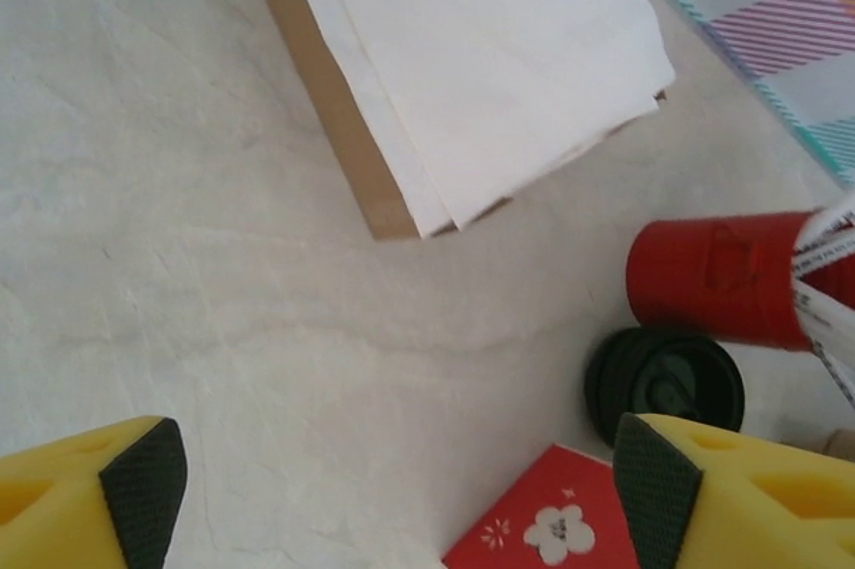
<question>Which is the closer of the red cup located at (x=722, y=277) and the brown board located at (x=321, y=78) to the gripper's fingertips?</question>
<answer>the brown board</answer>
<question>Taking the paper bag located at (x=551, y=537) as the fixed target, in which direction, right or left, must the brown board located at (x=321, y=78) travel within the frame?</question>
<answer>right</answer>
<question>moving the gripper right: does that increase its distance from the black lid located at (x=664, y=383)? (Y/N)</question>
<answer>N</answer>
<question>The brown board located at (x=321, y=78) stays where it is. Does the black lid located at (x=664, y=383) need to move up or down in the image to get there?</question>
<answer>up</answer>
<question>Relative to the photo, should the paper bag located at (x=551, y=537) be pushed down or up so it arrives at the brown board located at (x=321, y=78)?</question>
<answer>up</answer>
